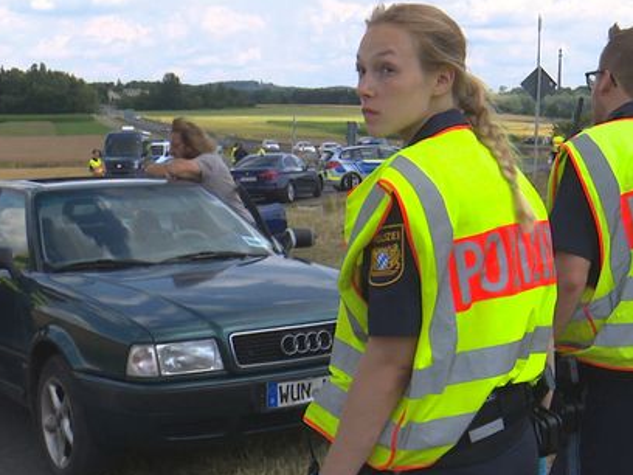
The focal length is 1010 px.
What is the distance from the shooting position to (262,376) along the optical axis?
495 cm

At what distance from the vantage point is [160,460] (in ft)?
18.4

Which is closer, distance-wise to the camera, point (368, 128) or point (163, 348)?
point (368, 128)

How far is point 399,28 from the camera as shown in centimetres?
210

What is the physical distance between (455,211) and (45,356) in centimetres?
390

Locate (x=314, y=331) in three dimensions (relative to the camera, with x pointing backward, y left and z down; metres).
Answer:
(-5.17, 0.01, 0.48)

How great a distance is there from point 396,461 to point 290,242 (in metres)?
5.10

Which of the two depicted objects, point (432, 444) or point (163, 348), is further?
point (163, 348)

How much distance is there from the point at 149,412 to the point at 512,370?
291 cm

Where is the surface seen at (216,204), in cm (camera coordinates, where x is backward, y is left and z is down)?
(-677, 67, -22)

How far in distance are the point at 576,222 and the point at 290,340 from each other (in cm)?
257

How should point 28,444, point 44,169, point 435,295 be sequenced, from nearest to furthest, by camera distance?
point 435,295 → point 28,444 → point 44,169

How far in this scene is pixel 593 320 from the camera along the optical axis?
9.24ft

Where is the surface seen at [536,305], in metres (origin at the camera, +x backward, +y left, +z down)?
(-2.18, -0.48, 0.15)

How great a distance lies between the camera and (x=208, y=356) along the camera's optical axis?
192 inches

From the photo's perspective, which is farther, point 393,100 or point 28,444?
point 28,444

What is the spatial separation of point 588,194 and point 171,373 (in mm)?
2620

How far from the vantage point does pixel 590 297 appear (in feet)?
9.30

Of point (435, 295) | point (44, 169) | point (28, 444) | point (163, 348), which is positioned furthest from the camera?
point (44, 169)

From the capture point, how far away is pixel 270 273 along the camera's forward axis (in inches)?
231

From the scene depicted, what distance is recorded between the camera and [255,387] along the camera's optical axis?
489cm

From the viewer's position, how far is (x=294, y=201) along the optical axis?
31870mm

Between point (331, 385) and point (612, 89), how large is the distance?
144cm
